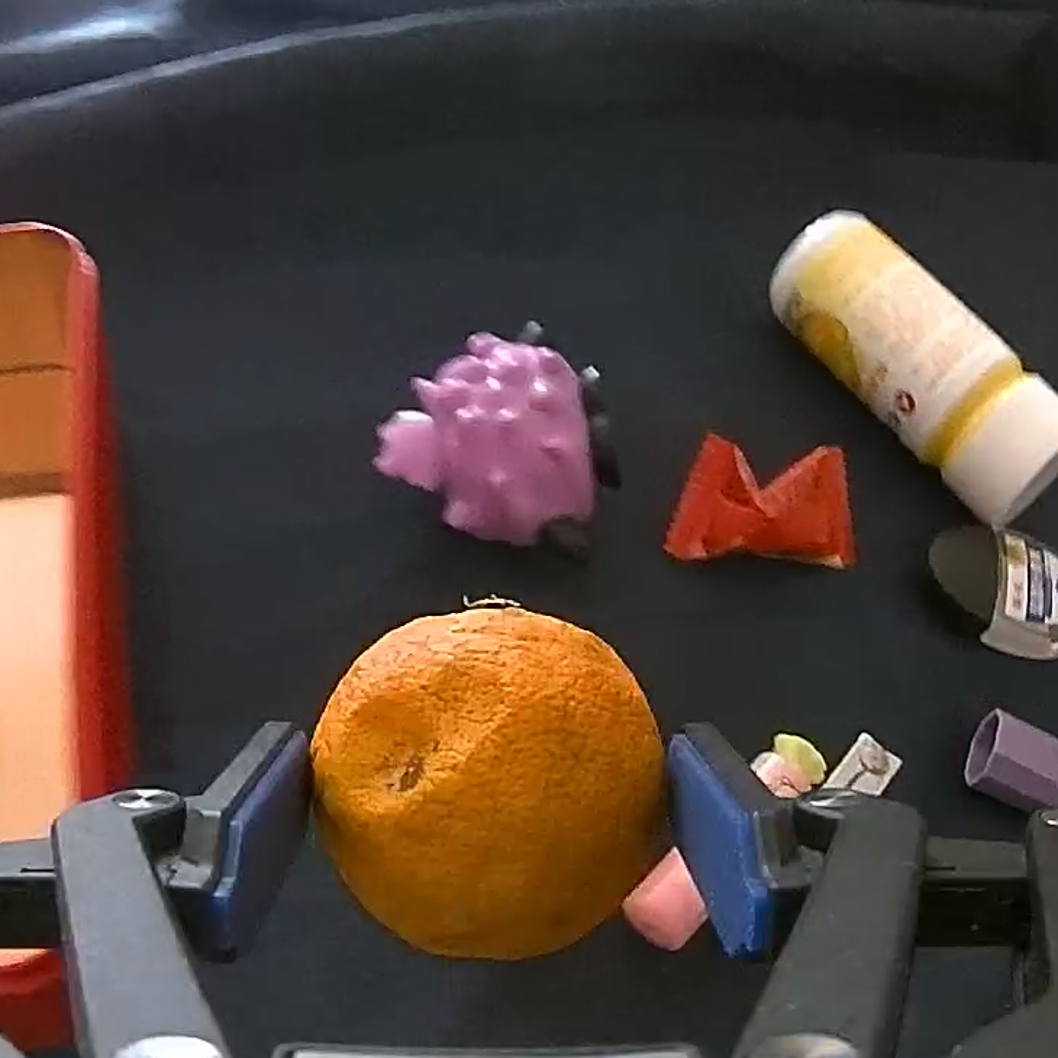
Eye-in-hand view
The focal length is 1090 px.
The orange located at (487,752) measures 0.04 metres across.
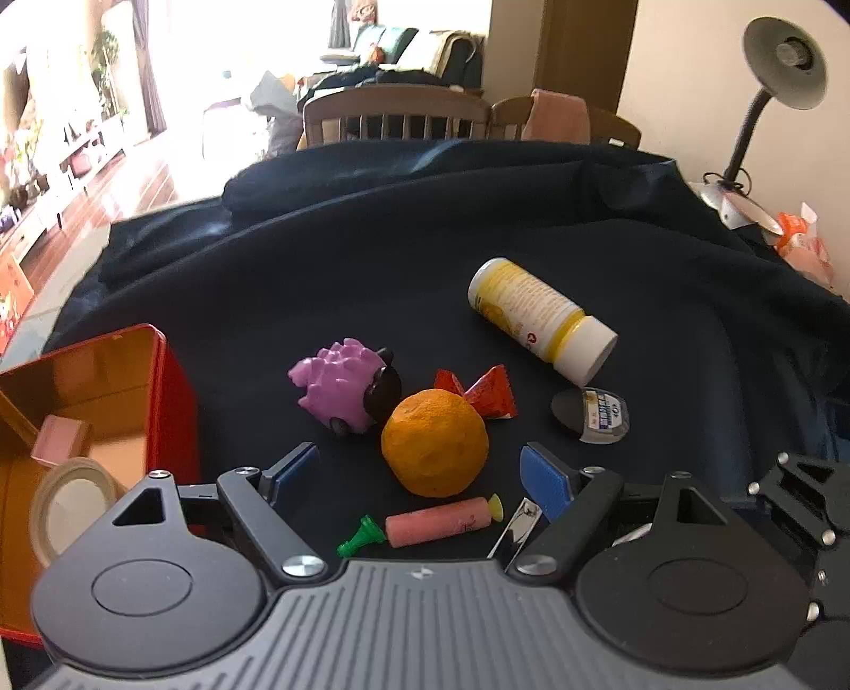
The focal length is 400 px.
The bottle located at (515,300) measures 0.04 metres across.
